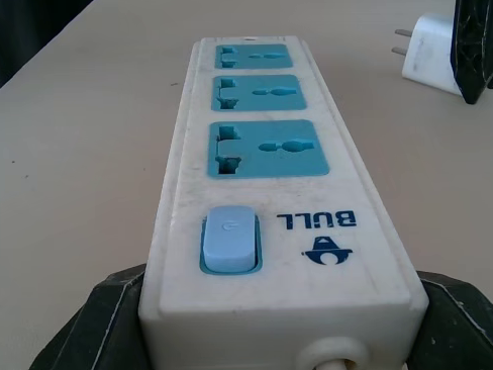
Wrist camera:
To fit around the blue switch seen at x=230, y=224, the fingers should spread 1cm.
